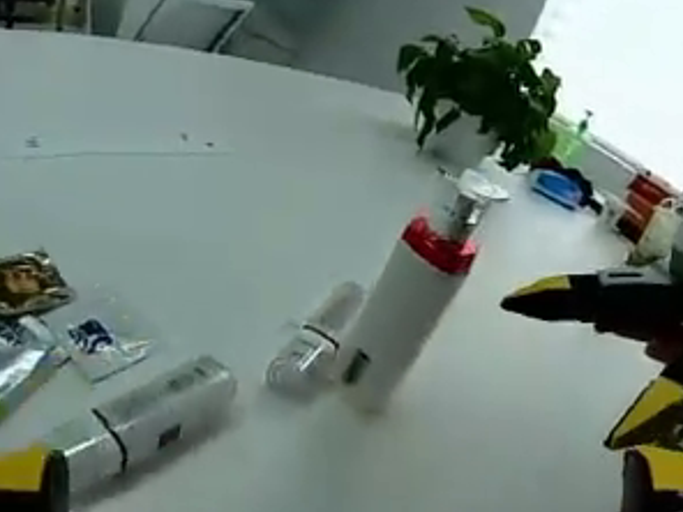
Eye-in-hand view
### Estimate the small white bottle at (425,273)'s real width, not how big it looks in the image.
approx. 4.1 centimetres

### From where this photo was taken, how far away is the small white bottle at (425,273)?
approx. 26.3 centimetres

